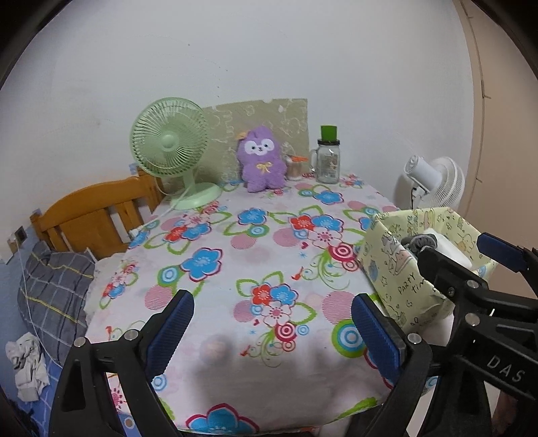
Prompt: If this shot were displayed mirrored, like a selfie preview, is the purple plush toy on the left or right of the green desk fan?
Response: left

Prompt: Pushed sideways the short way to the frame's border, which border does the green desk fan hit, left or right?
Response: left

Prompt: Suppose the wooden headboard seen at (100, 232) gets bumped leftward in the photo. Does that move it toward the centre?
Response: no

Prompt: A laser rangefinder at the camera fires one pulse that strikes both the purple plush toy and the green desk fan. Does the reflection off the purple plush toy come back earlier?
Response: no

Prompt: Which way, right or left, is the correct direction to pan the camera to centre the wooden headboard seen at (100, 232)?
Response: left

